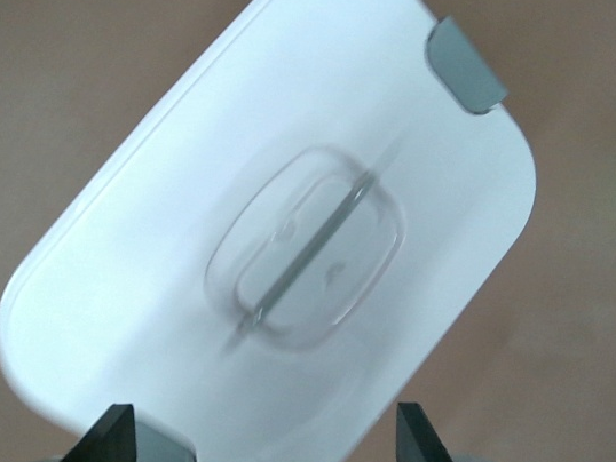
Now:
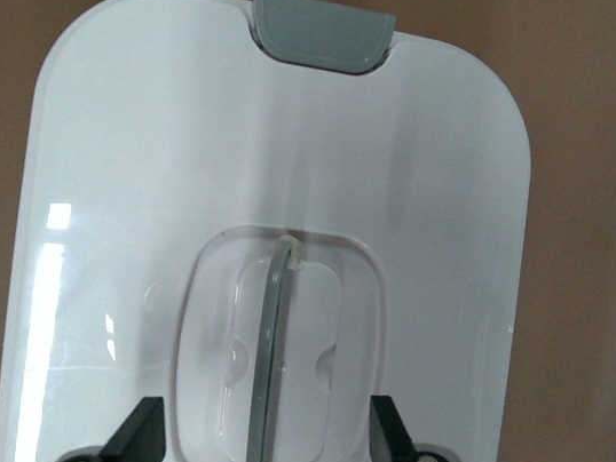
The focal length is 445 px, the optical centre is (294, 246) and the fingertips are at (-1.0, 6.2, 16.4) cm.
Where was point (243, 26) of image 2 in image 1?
[424, 33]
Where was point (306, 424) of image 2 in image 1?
[298, 301]
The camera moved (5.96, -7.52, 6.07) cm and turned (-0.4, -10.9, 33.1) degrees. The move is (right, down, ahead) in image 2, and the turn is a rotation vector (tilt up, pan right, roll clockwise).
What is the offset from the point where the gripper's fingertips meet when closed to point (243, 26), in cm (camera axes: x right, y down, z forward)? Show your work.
Match in image 1: (424, 33)
Lens distortion: small
Without the rotation = (424, 33) rotated by (0.4, 10.9, -33.1) degrees = (367, -44)
Shift in x = 367 − 243 = 124 px
Pixels from centre = 367 − 294 = 73 px
Depth = (focal length × move right − pixels from centre × move ahead) ÷ shift = (445 × 5.96 − 73 × 6.07) ÷ 124 = (2652.2 − 443.11) ÷ 124 = 2209.09 ÷ 124 = 17.8 cm
Right of the camera = (x − centre x) × depth ÷ focal length = (243 − 294) × 17.8 ÷ 445 = -2.0 cm
Down from the camera = (y − centre y) × depth ÷ focal length = (26 − 246) × 17.8 ÷ 445 = -8.8 cm
Offset = (right, down, depth) − fingertips = (-2.0, -8.8, 17.8) − (-1.0, 6.2, 16.4) = (-1.0, -15.0, 1.4) cm
Is that point where the fingertips would close? no
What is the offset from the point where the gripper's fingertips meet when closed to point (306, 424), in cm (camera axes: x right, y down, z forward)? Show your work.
Match in image 1: (298, 301)
Lens distortion: small
Without the rotation = (298, 301) rotated by (0.4, 10.9, -33.1) degrees = (409, 264)
Shift in y = 264 − 424 = -160 px
Pixels from centre = 264 − 246 = 18 px
Depth = (focal length × move down − pixels from centre × move ahead) ÷ shift = (445 × (-7.52) − 18 × 6.07) ÷ (-160) = (-3346.4 − 109.26) ÷ (-160) = -3455.66 ÷ (-160) = 21.6 cm
Right of the camera = (x − centre x) × depth ÷ focal length = (306 − 294) × 21.6 ÷ 445 = 0.6 cm
Down from the camera = (y − centre y) × depth ÷ focal length = (424 − 246) × 21.6 ÷ 445 = 8.6 cm
Offset = (right, down, depth) − fingertips = (0.6, 8.6, 21.6) − (-1.0, 6.2, 16.4) = (1.6, 2.4, 5.2) cm
Is that point where the fingertips would close? no
